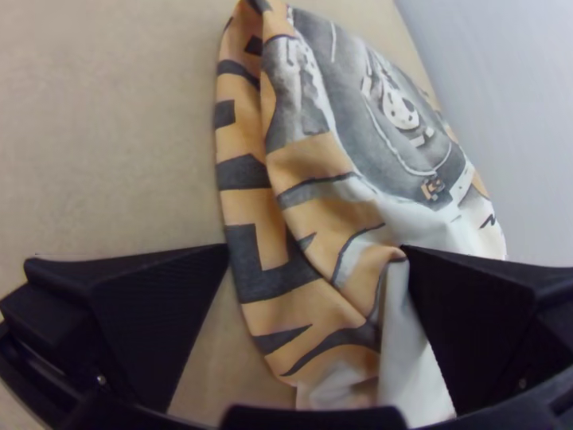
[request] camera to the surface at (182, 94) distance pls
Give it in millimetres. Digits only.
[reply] 115
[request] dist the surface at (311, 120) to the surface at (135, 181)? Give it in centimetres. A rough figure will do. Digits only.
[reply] 8
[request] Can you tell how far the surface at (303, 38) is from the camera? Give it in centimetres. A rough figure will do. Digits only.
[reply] 11
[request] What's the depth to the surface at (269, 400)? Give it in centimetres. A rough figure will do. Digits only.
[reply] 12
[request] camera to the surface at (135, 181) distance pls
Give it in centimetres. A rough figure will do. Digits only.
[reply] 10
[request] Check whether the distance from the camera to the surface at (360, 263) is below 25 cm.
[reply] Yes
